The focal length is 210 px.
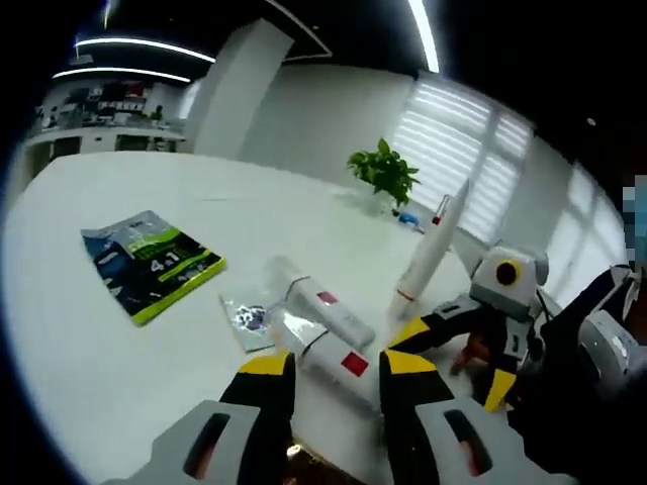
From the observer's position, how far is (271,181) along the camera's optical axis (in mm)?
731

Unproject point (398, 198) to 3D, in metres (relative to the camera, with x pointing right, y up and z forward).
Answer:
(0.341, 0.300, 1.061)

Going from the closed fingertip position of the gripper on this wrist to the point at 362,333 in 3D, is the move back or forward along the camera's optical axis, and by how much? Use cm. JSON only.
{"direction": "forward", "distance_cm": 3.4}

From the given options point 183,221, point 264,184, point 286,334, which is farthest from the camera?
point 264,184

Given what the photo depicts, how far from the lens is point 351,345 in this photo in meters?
0.152

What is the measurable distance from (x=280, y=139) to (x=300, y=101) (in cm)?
71.9

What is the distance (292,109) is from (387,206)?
2.877 m

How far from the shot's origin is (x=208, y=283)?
17.4 cm

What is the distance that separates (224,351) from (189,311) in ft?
0.147

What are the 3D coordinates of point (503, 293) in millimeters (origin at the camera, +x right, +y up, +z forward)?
(178, -39, 170)

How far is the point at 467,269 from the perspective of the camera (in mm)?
2136

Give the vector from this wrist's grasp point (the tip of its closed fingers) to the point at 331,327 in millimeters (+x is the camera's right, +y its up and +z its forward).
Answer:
(0, -7, 39)

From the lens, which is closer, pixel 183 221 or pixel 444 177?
pixel 183 221

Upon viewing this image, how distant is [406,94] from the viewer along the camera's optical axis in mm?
2064

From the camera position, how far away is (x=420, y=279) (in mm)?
235

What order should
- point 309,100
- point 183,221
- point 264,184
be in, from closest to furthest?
point 183,221 → point 264,184 → point 309,100

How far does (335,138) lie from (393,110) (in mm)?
885

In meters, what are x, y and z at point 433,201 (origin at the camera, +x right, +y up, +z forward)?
(1.150, 0.627, 2.237)

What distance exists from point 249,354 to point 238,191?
432 mm

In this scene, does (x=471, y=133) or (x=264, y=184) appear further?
(x=471, y=133)

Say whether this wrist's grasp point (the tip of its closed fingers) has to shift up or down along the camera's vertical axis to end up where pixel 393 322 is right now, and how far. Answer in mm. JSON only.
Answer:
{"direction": "down", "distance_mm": 31}

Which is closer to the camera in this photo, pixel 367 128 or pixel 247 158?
pixel 367 128

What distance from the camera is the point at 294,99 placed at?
273.2 centimetres

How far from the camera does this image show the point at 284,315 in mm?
170

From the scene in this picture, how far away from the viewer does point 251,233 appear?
29.9 cm

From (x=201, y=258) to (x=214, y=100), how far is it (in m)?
2.650

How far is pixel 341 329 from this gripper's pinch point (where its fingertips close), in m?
0.037
